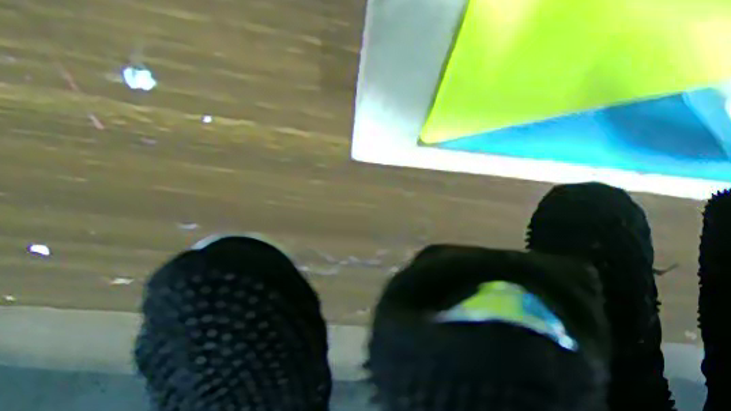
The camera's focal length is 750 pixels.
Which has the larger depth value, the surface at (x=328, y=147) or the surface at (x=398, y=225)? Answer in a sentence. The surface at (x=398, y=225) is further away.
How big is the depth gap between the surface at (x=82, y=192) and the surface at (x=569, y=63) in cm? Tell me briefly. Around 9.2 cm deeper.
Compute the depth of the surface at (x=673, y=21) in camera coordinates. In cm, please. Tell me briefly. Roughly 8.7 cm from the viewpoint.
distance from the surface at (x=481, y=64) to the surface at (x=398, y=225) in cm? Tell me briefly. About 10.2 cm.
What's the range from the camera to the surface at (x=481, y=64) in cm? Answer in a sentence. Its depth is about 10.2 cm.
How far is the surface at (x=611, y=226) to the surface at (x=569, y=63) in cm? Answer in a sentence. It's about 2.8 cm.
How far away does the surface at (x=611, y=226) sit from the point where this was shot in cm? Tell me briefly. Roughly 11.2 cm from the viewpoint.
